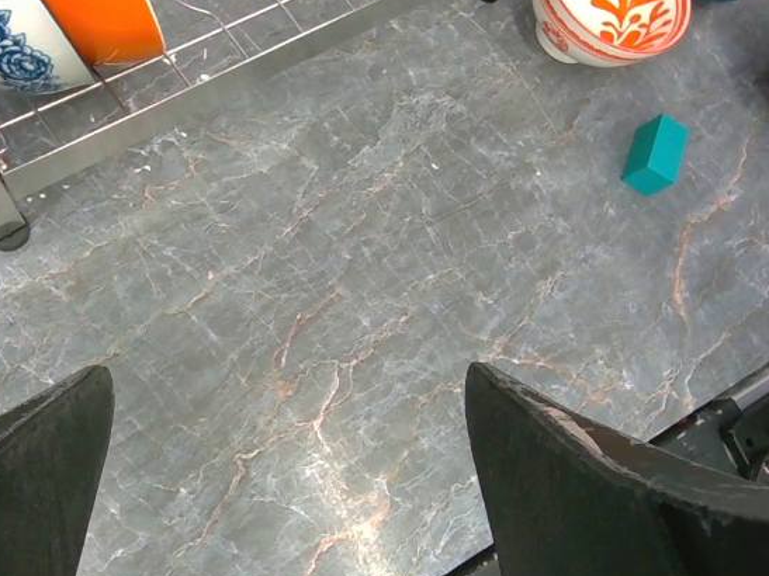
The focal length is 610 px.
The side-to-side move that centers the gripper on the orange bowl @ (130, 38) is 70 millimeters to the left.
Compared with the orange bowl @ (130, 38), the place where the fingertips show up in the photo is lower.
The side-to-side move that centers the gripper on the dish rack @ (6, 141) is 159 millimeters to the left.
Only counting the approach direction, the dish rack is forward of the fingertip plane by 207 millimeters.
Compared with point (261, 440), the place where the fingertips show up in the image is higher.
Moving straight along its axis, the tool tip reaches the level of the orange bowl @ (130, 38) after 181 millimeters.
